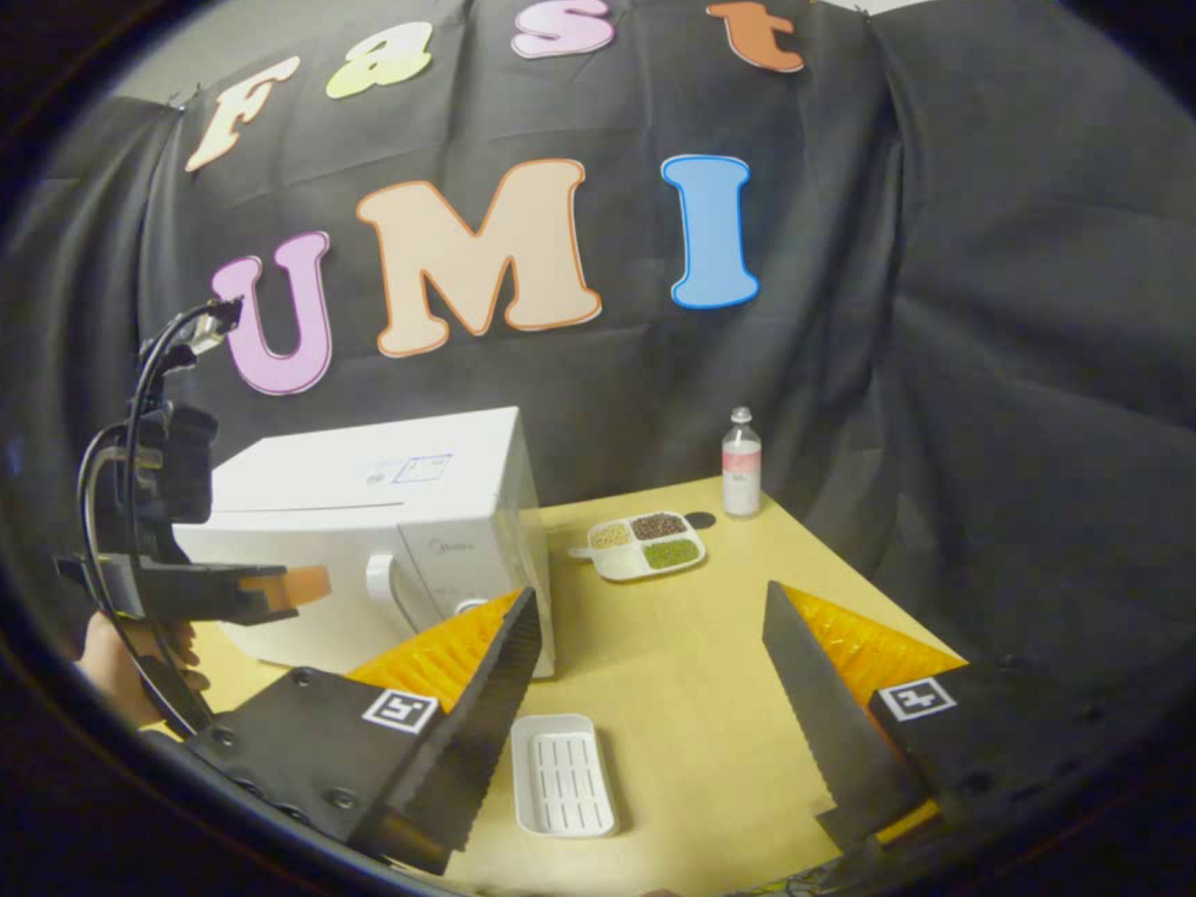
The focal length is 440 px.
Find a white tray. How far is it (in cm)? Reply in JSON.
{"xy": [620, 561], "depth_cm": 56.6}
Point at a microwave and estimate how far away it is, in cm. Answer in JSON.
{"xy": [394, 502], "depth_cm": 30.6}
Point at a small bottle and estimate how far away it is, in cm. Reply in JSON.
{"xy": [743, 451], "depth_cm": 62.0}
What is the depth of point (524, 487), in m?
0.482
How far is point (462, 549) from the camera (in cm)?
28.5
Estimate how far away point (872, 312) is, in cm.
76.3
